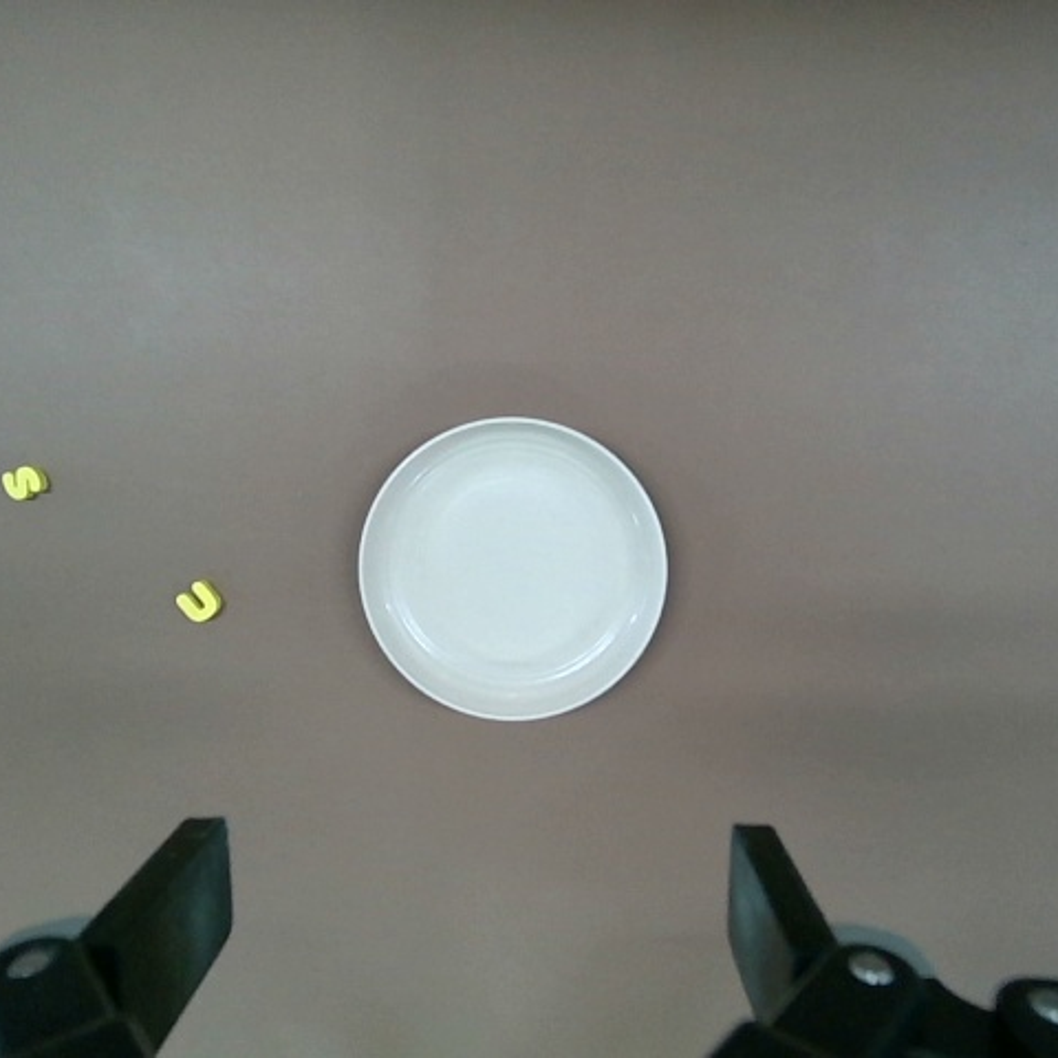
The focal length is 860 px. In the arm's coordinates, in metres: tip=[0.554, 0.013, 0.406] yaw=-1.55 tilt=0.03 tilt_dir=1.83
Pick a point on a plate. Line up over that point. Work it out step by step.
Plate: pixel (510, 571)
Spot straight below the gripper: (539, 547)
Offset right in the image ≈ -0.019 m
Offset up in the image ≈ -0.017 m
Image right, in the arm's axes = (cos(yaw), sin(yaw)) = (cos(-1.55), sin(-1.55)) = (0.021, -1.000)
Image up, in the arm's axes = (-sin(yaw), cos(yaw)) = (1.000, 0.021)
Move = offset right × image right + offset up × image up = -0.019 × (0.021, -1.000) + (-0.017) × (1.000, 0.021) = (-0.017, 0.019) m
New position = tip + move = (0.554, 0.013) + (-0.017, 0.019) = (0.537, 0.032) m
Length of the move = √((-0.017)² + 0.019²) = 0.025 m
Lined up before the move (within 0.02 m)? 0.025 ≥ 0.02, so no
